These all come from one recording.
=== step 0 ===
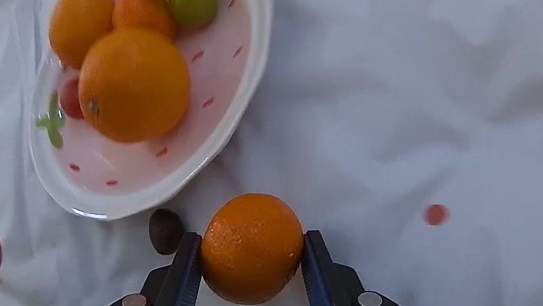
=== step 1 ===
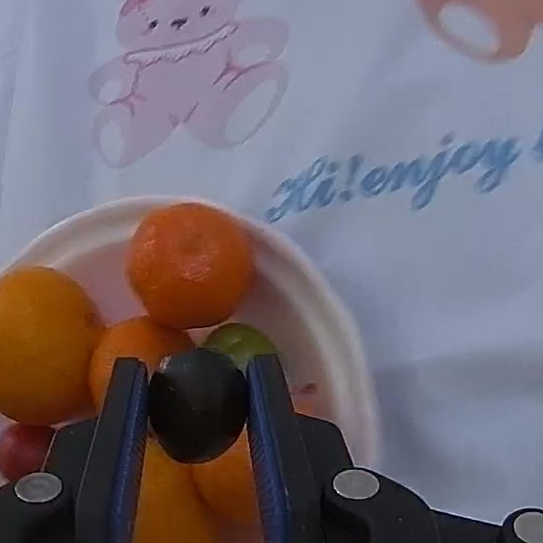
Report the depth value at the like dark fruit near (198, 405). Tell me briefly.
About 0.113 metres from the camera.

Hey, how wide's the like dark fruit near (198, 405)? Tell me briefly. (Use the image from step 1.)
About 0.023 metres across.

